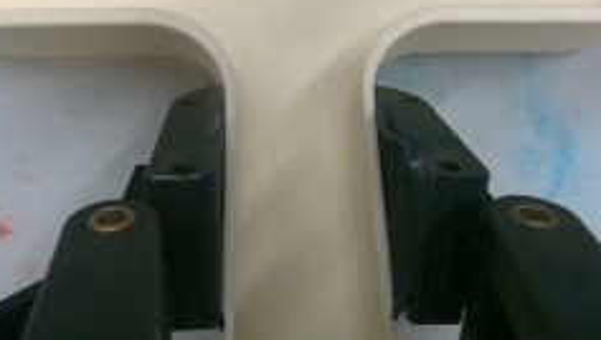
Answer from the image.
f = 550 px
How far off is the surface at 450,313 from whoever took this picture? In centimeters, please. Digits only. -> 8.1
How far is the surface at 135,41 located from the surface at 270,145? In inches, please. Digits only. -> 1.2
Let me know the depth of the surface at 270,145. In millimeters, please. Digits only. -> 102
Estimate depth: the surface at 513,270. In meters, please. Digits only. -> 0.064
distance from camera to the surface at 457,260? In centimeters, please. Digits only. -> 7.8
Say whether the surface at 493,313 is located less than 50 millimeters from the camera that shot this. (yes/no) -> no
